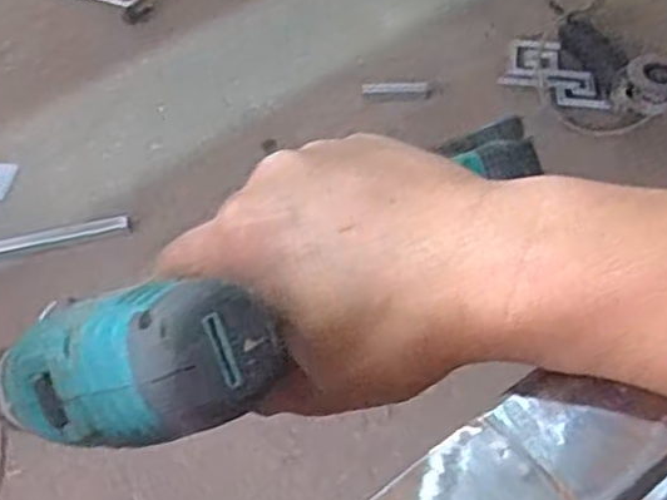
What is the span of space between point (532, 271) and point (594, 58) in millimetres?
1260

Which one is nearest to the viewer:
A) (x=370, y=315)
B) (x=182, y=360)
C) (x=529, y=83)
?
(x=182, y=360)

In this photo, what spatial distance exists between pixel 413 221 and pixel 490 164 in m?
0.08

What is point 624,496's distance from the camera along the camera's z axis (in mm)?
236

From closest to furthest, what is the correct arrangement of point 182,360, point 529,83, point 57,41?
point 182,360, point 529,83, point 57,41

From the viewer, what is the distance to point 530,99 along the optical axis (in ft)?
4.91

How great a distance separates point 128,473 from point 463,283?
0.89 meters

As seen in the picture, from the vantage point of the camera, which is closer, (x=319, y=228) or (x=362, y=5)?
(x=319, y=228)

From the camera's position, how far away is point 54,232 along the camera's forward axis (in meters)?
1.32

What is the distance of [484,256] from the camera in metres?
0.24

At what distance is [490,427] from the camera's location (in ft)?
0.81

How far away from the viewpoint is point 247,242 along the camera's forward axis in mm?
260

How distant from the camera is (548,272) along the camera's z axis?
0.23 metres

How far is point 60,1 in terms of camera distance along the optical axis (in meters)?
1.77

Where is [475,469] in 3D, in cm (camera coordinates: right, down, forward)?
(4.3, 6.6, 23.8)

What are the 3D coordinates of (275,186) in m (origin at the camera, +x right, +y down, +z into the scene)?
(-0.018, -0.019, 0.268)

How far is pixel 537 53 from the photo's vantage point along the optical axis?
1.49 metres

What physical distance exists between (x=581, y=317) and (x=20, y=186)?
133.7 centimetres

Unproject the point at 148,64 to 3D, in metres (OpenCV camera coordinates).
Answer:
(-0.334, -0.330, 1.571)

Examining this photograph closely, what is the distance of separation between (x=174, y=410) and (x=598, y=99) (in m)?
1.31

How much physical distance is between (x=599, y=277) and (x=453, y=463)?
0.226 feet

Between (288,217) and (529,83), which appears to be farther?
(529,83)

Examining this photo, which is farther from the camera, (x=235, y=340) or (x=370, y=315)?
(x=370, y=315)
